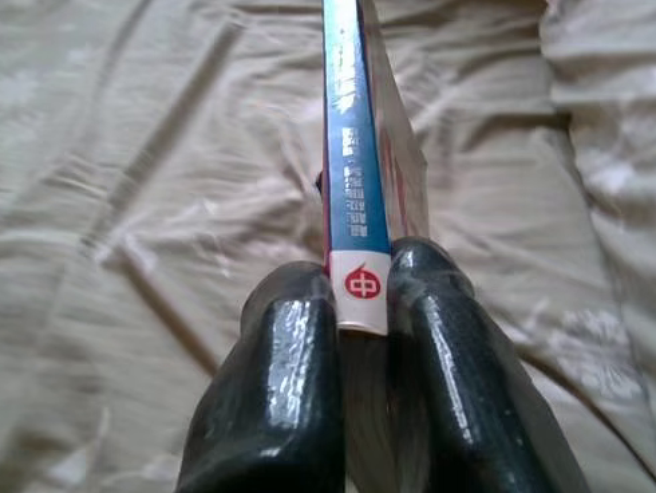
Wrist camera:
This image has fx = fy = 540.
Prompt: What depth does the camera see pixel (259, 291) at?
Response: Approximately 3.4 inches.

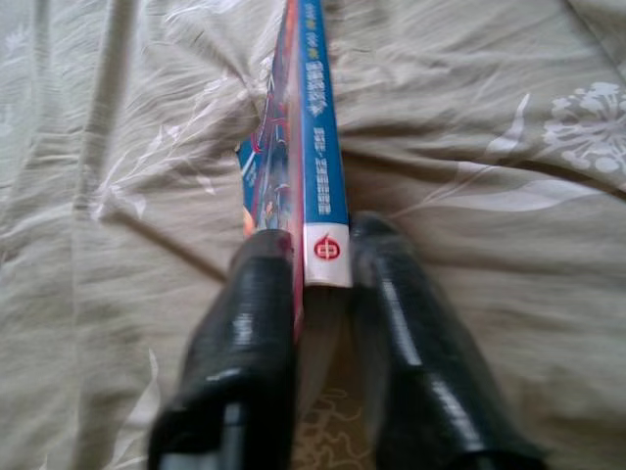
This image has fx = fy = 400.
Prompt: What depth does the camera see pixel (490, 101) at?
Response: Approximately 9.3 inches.

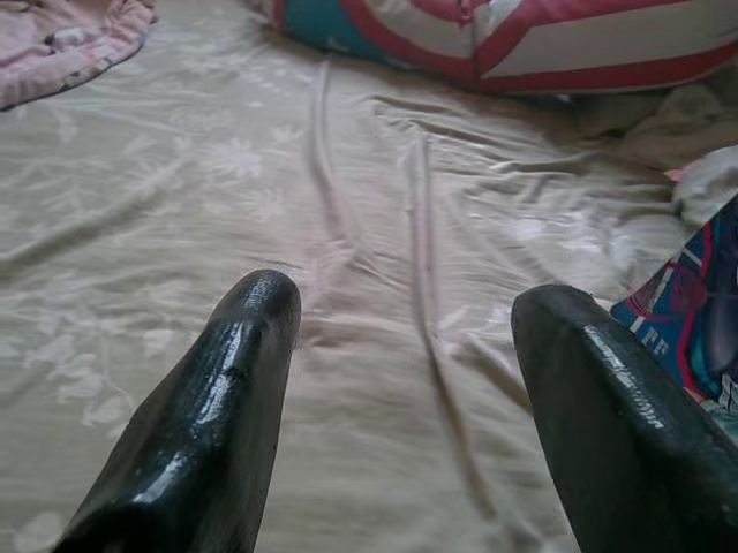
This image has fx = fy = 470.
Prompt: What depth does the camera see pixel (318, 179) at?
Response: Approximately 23.1 inches.

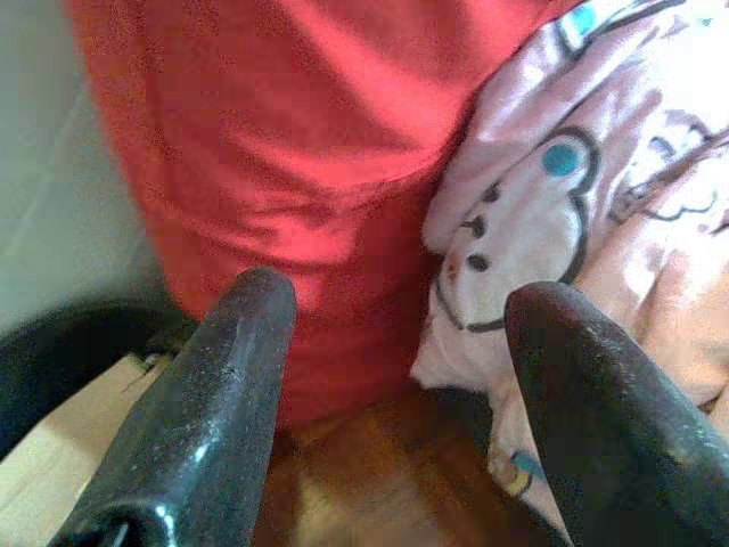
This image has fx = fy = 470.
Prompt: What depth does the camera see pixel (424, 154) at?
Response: Approximately 15.0 inches.

